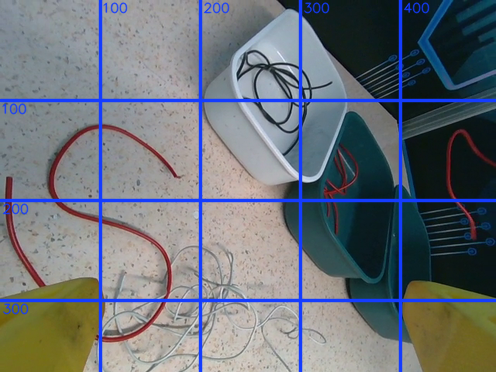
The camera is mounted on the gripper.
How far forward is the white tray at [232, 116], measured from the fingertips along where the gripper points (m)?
0.229
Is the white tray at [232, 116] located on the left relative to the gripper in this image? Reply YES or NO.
YES
